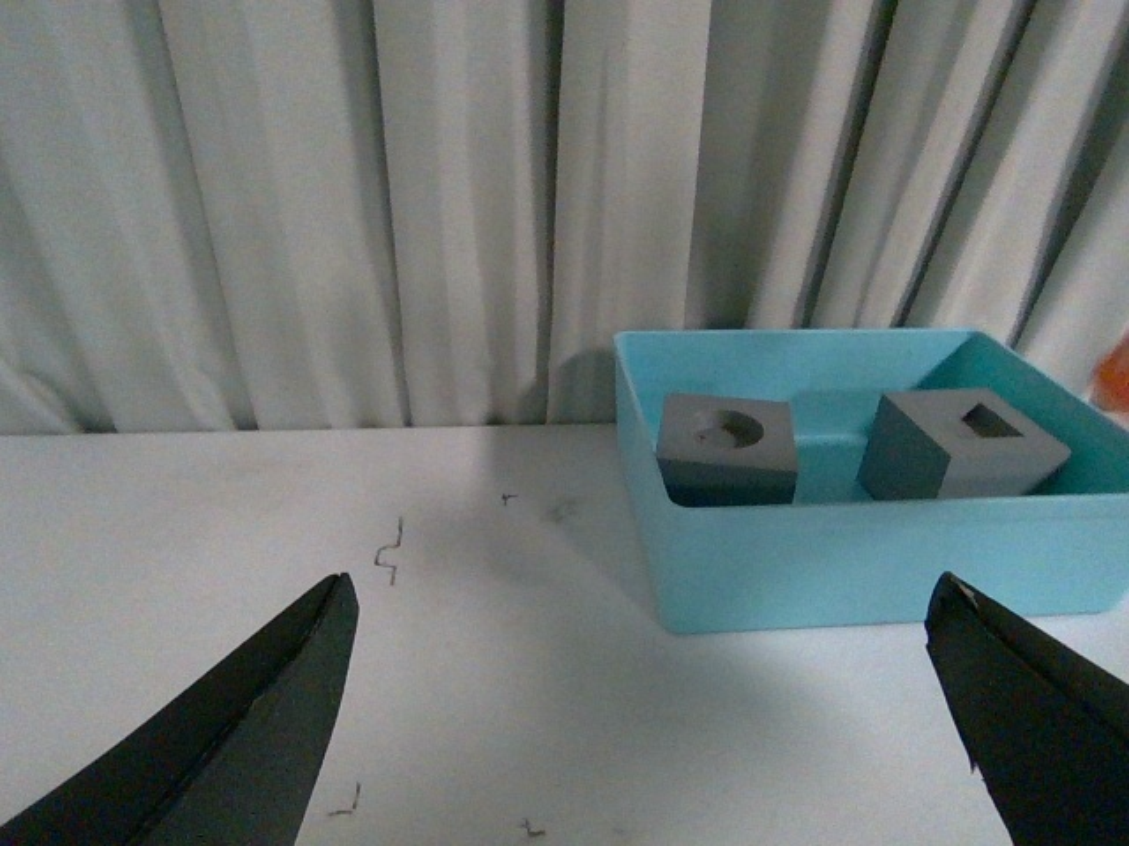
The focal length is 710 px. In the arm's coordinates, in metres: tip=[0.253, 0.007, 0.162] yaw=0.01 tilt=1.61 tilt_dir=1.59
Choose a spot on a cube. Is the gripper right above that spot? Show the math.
Cube: at (942, 445)
Where the gripper would land: below the picture
Gap right in the picture ~ 0.246 m
Gap up in the picture ~ 0.325 m
Picture right, in the arm's axes = (cos(yaw), sin(yaw)) = (cos(0.01), sin(0.01)) = (1.000, 0.010)
Picture up, in the arm's axes = (-sin(yaw), cos(yaw)) = (-0.010, 1.000)
Move = gap right * picture right + gap up * picture up = 0.246 * (1.000, 0.010) + 0.325 * (-0.010, 1.000) = (0.243, 0.327) m
Goal = tip + move = (0.253, 0.007) + (0.243, 0.327) = (0.496, 0.334) m
Distance to move = sqrt(0.243**2 + 0.327**2) = 0.407 m
Lined up (within 0.02 m)? 0.407 >= 0.02, so no
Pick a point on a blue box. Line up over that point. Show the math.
Blue box: at (824, 571)
Where the gripper would land: below the picture
Gap right in the picture ~ 0.145 m
Gap up in the picture ~ 0.236 m
Picture right, in the arm's axes = (cos(yaw), sin(yaw)) = (cos(0.01), sin(0.01)) = (1.000, 0.010)
Picture up, in the arm's axes = (-sin(yaw), cos(yaw)) = (-0.010, 1.000)
Move = gap right * picture right + gap up * picture up = 0.145 * (1.000, 0.010) + 0.236 * (-0.010, 1.000) = (0.143, 0.237) m
Goal = tip + move = (0.253, 0.007) + (0.143, 0.237) = (0.396, 0.244) m
Distance to move = sqrt(0.143**2 + 0.237**2) = 0.277 m
Lined up to begin with (within 0.02 m)? 0.277 >= 0.02, so no
